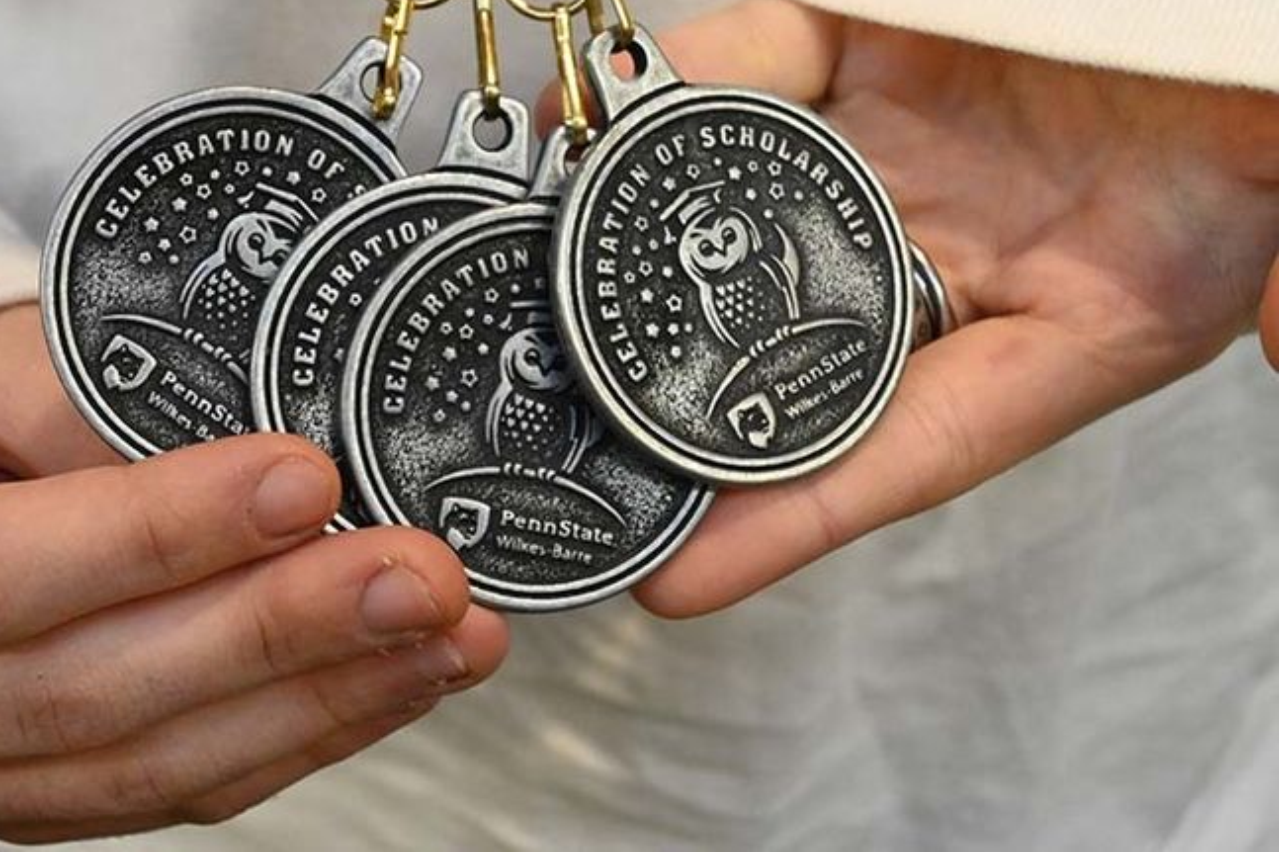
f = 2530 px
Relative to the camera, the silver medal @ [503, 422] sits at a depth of 42.7 centimetres.
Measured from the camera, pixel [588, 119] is 44.6 centimetres away.
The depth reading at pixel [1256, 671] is 54.6 centimetres.
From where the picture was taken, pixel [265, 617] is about 38.3 centimetres away.
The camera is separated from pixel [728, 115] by 44.1 centimetres.
